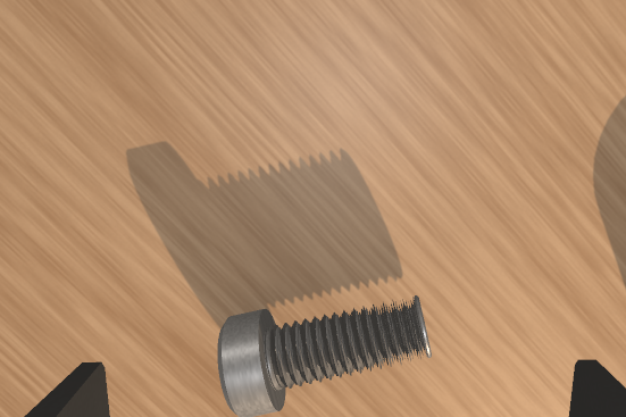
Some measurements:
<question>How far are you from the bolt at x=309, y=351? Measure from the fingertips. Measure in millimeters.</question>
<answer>26 mm from the fingertips.</answer>
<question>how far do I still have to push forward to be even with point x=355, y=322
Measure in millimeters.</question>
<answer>About 28 mm, forward only.</answer>
